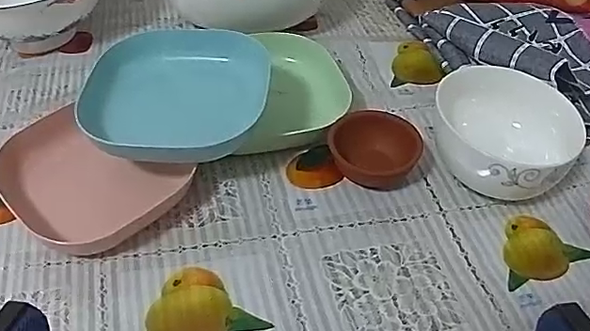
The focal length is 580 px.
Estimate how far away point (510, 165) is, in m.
0.379
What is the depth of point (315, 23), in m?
0.630
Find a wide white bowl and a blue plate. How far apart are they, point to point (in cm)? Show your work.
Wide white bowl: at (509, 136), depth: about 46.4 cm
Blue plate: at (169, 94), depth: about 45.7 cm
Offset across the image: about 28.2 cm
Depth offset = 46.4 - 45.7 = 0.7 cm
Straight-line distance = sqrt(offset across the image^2 + depth offset^2) = sqrt(28.2^2 + 0.7^2) = 28.2 cm
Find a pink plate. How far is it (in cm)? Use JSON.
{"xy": [70, 192], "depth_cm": 41.7}
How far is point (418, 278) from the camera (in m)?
0.373
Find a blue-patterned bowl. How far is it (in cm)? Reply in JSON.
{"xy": [49, 0], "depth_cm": 49.8}
